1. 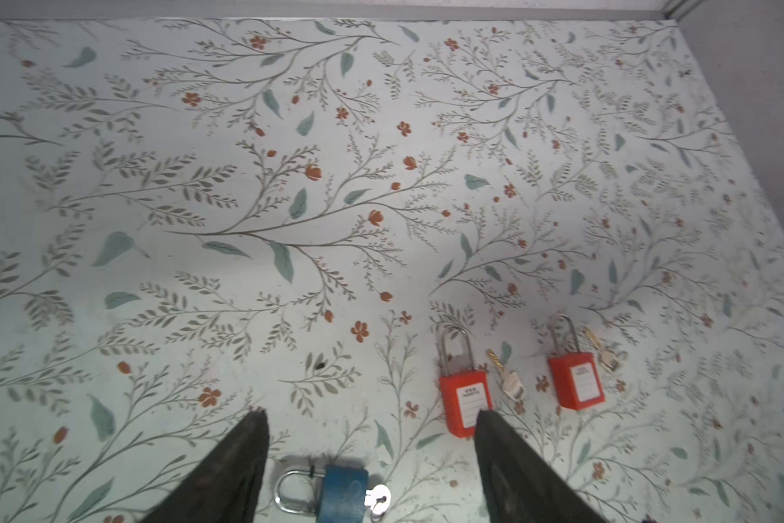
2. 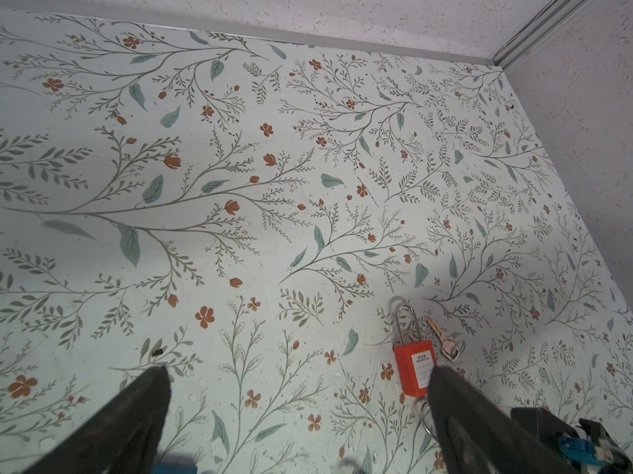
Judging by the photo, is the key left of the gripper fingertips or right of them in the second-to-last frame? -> right
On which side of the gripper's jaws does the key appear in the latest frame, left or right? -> right
